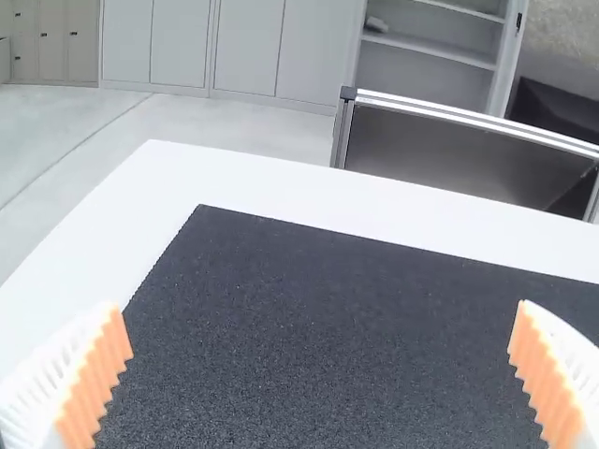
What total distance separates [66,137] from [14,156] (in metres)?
0.395

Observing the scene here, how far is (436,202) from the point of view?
946 mm

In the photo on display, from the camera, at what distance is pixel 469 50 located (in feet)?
10.840

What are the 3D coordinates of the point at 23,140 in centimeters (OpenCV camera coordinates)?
(-190.5, -58.3, 265.8)

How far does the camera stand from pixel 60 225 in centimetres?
71.8

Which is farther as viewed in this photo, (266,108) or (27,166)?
(266,108)

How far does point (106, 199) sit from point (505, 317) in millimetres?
660

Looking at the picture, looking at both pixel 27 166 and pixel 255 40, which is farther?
pixel 255 40

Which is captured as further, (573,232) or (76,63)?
(76,63)

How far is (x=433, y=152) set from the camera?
1.337 m

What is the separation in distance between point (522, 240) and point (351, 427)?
1.752 feet

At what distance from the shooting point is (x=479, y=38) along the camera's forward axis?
325.0 cm

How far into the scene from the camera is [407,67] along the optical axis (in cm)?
336.4

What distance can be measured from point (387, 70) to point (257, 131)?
1.028 meters

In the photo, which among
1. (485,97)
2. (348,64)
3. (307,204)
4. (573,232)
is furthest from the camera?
(485,97)

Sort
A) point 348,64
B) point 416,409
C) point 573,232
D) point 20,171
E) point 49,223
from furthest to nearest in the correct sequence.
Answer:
1. point 348,64
2. point 20,171
3. point 49,223
4. point 573,232
5. point 416,409

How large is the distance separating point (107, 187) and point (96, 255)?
21.2 cm

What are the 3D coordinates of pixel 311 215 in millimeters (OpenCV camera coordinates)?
(-25, -29, 842)

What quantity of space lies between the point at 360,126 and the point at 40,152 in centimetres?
215.4

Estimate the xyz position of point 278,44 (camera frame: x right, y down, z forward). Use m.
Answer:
(-0.318, -1.248, 3.196)

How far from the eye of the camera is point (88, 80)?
3.506 m

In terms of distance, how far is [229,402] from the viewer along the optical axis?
1.623 feet

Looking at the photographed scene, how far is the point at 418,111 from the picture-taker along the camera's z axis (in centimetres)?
126.1
